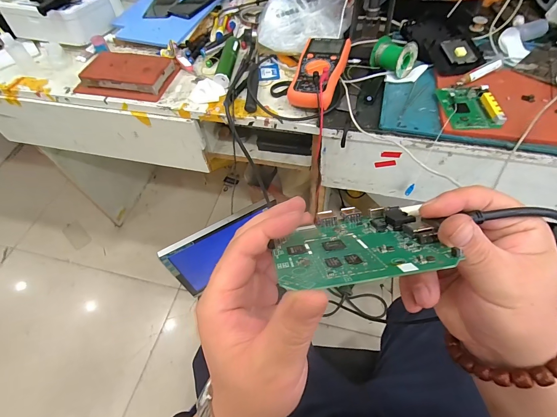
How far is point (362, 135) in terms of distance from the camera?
0.55 metres

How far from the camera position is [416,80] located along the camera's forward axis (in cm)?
58.9

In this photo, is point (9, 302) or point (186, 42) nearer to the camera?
point (186, 42)

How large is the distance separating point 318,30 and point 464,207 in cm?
60.6

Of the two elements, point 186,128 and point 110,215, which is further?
point 110,215

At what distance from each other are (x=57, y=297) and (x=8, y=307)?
0.17 m

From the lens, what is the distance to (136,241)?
1388mm

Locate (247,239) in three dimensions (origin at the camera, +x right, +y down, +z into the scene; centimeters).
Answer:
(-2.0, 2.0, 19.3)

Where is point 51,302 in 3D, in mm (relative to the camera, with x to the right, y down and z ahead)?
(-931, 387, 1225)

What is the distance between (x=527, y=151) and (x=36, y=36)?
1115 mm

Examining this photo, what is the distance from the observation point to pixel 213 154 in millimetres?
754

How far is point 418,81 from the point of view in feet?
1.93

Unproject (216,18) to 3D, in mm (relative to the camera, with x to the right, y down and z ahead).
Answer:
(-165, -505, 791)

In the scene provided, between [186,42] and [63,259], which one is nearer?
[186,42]

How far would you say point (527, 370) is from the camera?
19.6 cm

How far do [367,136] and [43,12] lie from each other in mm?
764

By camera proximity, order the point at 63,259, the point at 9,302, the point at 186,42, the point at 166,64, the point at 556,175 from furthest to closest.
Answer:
the point at 63,259
the point at 9,302
the point at 186,42
the point at 166,64
the point at 556,175

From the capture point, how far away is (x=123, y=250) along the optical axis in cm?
135.3

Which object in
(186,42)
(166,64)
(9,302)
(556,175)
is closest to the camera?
(556,175)

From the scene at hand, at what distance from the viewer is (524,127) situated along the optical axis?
49.7 centimetres

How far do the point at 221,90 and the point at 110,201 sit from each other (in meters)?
0.94

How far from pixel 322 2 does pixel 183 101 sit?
39.1 cm

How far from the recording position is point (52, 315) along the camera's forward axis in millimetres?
1209
